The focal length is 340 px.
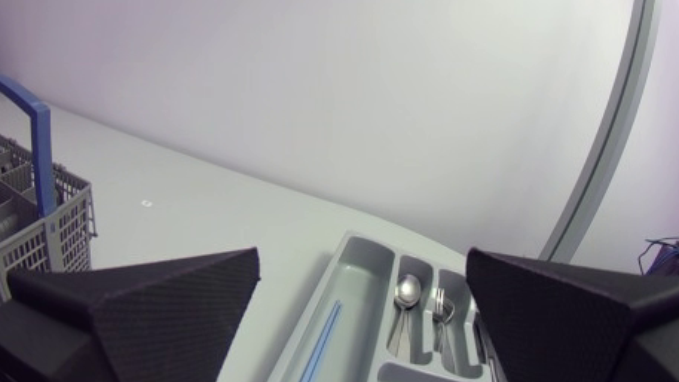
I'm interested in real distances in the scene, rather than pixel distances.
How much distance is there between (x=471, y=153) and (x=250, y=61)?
561 millimetres

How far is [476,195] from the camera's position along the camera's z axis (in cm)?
80.9

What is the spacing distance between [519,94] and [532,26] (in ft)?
0.597

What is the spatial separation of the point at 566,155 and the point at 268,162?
787 millimetres

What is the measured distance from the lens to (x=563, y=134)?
2.472 feet

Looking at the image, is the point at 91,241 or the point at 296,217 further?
the point at 296,217

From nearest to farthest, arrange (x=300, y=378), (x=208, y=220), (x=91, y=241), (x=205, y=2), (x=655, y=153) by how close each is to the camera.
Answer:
(x=300, y=378) → (x=91, y=241) → (x=208, y=220) → (x=205, y=2) → (x=655, y=153)

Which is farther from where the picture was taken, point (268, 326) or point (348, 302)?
point (348, 302)

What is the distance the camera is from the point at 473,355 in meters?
0.371

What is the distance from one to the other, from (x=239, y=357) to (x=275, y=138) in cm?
53.1

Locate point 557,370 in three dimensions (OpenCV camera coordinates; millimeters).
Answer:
(44, 38, 52)

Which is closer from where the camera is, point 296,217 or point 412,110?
point 296,217

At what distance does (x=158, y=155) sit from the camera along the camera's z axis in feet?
2.229

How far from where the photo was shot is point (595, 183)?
1.770ft

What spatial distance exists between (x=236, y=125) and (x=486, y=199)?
0.641 m

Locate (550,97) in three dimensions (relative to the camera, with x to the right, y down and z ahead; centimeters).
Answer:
(53.8, -23.6, 72.0)

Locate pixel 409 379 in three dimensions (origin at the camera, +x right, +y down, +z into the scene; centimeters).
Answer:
(6.7, 19.4, 30.1)

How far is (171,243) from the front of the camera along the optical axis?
0.435 metres

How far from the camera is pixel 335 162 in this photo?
2.536 ft

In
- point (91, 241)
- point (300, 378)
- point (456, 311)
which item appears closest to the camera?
point (300, 378)

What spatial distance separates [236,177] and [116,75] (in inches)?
16.84

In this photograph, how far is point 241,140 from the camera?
751 mm

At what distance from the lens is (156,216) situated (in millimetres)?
476
